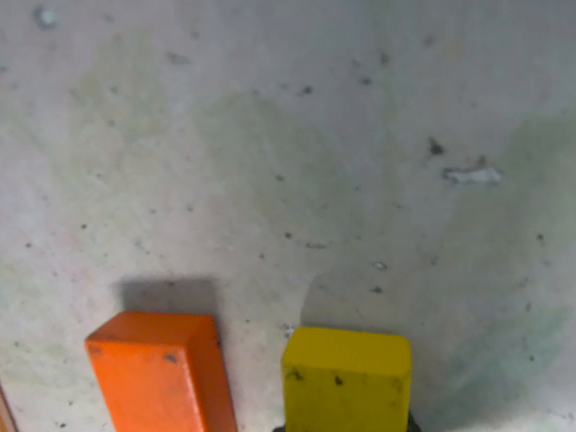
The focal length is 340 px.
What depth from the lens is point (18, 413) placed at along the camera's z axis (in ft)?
0.435

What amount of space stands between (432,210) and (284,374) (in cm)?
4.8

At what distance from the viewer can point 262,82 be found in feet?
0.244

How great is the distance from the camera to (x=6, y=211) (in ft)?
0.349

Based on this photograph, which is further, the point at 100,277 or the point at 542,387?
the point at 100,277

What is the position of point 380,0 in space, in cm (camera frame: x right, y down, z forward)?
(1.8, -3.7, 6.3)

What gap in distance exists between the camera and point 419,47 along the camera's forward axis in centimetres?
6.3

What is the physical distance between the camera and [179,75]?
0.080m

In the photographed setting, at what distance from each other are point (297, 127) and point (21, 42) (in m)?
0.066

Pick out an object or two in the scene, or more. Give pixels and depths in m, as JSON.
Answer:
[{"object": "yellow block", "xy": [344, 388], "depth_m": 0.072}, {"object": "orange block", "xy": [166, 404], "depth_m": 0.091}]

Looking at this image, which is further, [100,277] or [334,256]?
[100,277]

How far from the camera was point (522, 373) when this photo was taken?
0.239 feet

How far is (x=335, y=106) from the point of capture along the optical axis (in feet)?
0.233

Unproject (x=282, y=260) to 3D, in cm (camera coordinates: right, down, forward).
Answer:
(-0.1, 1.0, 8.4)

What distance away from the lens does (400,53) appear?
0.065 metres

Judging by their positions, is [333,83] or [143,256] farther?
[143,256]
